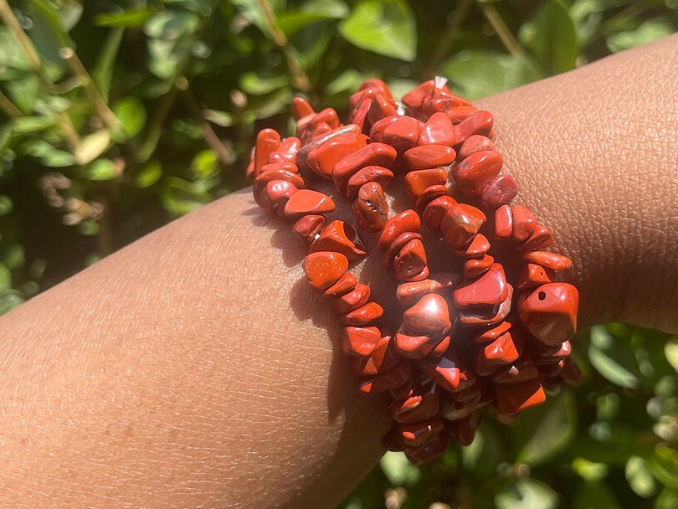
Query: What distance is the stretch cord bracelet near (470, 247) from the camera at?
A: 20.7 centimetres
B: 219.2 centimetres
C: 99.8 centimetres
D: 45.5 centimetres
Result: A
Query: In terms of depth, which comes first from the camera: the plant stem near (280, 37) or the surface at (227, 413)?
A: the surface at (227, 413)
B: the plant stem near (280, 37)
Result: A
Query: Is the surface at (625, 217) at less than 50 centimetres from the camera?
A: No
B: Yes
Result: B
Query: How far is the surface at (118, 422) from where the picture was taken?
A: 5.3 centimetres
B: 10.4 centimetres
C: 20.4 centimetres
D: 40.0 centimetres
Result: C
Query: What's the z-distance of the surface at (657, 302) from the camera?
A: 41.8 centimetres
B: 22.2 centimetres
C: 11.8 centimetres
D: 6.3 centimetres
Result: B
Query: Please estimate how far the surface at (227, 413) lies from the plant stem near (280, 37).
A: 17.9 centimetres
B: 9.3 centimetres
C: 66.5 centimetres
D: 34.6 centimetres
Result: B
